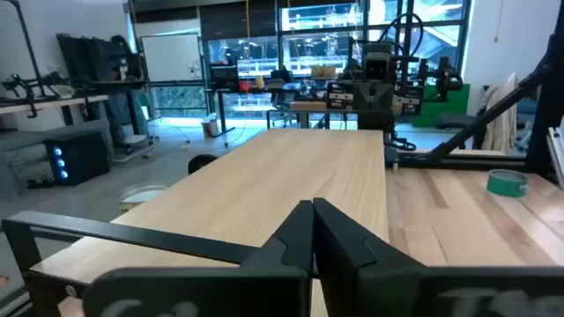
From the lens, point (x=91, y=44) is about 12.5 ft away.
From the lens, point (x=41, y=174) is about 9.9 ft away.
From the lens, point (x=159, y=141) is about 14.5 ft away.
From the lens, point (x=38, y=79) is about 10.0 ft away.
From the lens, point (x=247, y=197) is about 0.8 ft away.
